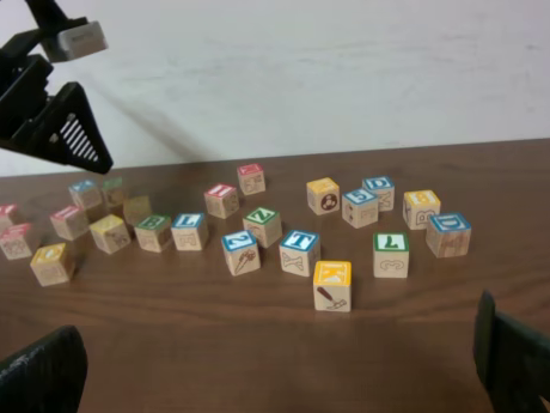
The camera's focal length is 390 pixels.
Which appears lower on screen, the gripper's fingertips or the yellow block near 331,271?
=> the gripper's fingertips
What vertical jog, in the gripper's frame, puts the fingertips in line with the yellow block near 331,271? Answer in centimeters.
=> down 10.7
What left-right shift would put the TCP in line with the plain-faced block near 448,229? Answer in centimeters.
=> right 16.1
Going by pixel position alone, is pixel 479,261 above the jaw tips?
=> yes
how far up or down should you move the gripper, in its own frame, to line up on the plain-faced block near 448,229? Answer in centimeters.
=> down 8.9
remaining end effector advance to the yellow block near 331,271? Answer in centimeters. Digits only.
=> 20.3
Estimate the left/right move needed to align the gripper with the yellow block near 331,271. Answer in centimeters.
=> right 4.9
